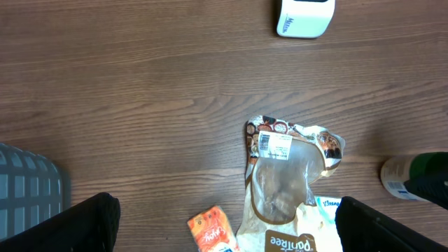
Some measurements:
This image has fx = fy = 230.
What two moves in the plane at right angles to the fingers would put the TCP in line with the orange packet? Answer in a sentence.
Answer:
I'd say 2.3 centimetres left and 19.5 centimetres down.
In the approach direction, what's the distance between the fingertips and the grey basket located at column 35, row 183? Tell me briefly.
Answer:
13.4 centimetres from the fingertips.
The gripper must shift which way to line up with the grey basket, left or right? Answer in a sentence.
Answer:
The answer is left.
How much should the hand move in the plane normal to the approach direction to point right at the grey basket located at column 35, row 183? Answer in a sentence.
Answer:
It's 22.0 centimetres left and 10.1 centimetres down in the gripper's frame.
